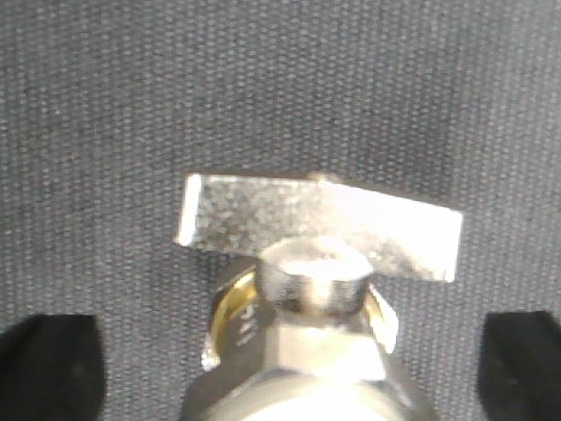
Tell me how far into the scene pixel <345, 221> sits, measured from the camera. around 98 mm
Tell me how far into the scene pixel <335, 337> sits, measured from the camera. around 91 mm
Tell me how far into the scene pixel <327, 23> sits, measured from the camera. around 126 mm
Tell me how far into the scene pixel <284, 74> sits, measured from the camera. around 128 mm
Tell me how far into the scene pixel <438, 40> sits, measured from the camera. around 127 mm
